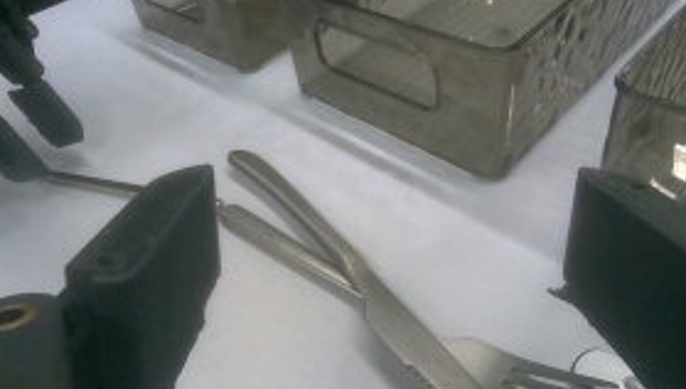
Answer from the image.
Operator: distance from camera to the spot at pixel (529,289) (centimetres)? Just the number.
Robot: 22.4
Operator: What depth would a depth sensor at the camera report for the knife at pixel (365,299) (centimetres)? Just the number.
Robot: 22.0
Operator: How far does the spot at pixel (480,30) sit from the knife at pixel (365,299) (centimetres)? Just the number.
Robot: 23.5
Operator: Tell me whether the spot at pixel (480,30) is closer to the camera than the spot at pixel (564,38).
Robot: nope
